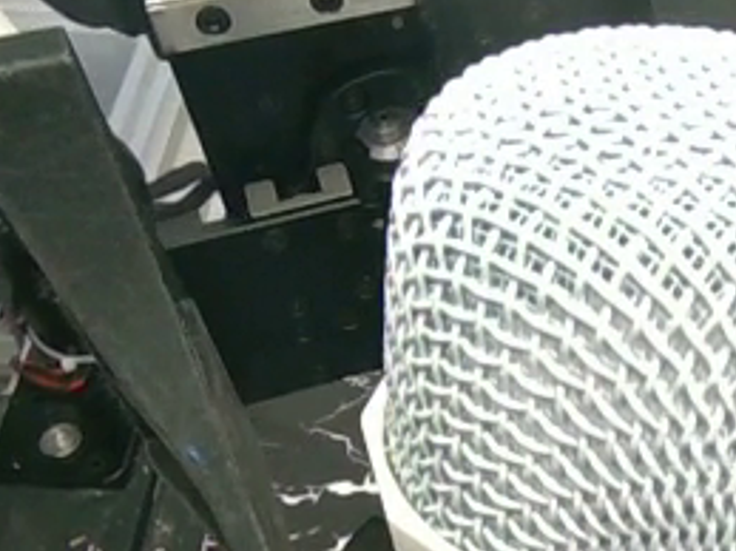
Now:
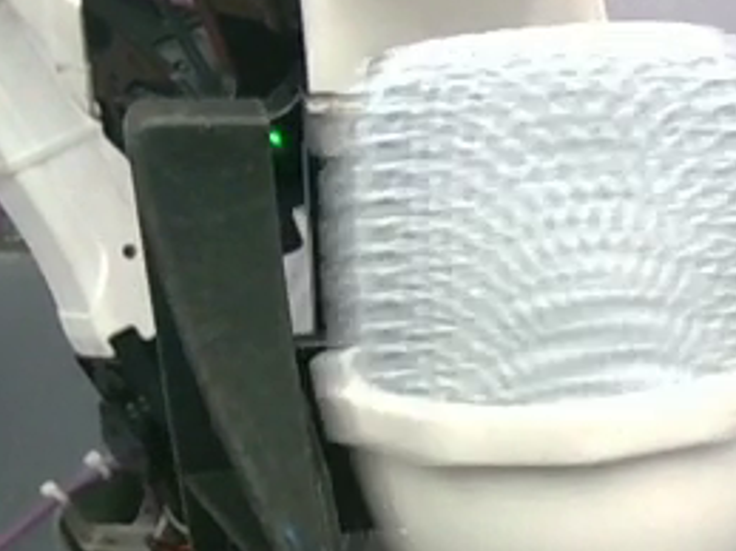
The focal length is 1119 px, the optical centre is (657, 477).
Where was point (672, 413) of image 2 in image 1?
moved
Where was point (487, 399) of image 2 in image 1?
moved
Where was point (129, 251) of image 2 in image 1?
out of view
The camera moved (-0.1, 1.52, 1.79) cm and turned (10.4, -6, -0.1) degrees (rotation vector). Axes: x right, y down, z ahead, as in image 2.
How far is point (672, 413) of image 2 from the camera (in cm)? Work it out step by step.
In image 1: it moved, so can't triangulate
Depth ≈ 10.4 cm
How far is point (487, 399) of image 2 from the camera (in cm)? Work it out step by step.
In image 1: it moved, so can't triangulate
Depth ≈ 10.4 cm
